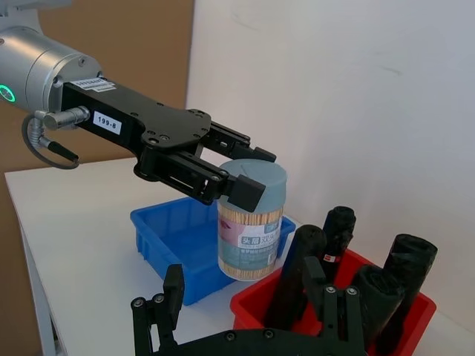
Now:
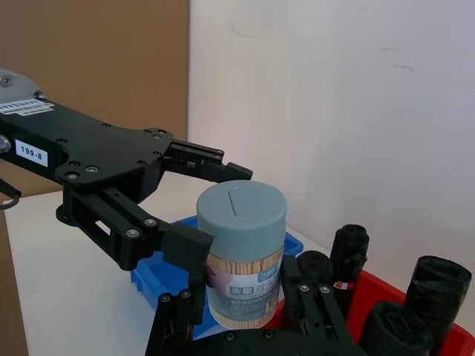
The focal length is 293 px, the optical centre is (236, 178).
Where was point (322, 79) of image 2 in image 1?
[321, 76]
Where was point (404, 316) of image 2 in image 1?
[384, 276]
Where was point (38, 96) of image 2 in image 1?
[99, 75]
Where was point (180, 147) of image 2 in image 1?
[216, 128]
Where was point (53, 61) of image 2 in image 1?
[61, 38]
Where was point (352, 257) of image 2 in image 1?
[341, 233]
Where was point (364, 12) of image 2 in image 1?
[363, 18]
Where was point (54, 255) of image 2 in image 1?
[62, 225]
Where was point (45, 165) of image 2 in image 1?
[118, 133]
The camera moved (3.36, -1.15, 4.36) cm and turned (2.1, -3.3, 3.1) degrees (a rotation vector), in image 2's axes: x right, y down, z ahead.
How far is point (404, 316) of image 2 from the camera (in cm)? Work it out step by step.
Same point in image 1: (384, 276)
Lens distortion: small
With the camera's turn undone = (384, 276) rotated by (-2.1, 3.3, -3.1) degrees = (414, 282)
Shift in y = 282 - 316 = -34 px
Pixels from centre = 282 - 178 = 104 px
Depth = (focal length × move down - pixels from centre × move ahead) / shift = (293 × (-1.15) - 104 × 4.36) / (-34) = (-336.95 - 453.44) / (-34) = -790.39 / (-34) = 23.2 cm
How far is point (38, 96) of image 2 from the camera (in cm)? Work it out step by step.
Same point in image 1: (99, 75)
Lens distortion: small
With the camera's turn undone = (99, 75) rotated by (-2.1, 3.3, -3.1) degrees = (116, 96)
Shift in x = 116 - 38 = 78 px
Pixels from centre = 116 - 236 = -120 px
Depth = (focal length × move right - pixels from centre × move ahead) / shift = (293 × 3.36 - (-120) × 4.36) / 78 = (984.48 - (-523.2)) / 78 = 1507.68 / 78 = 19.3 cm
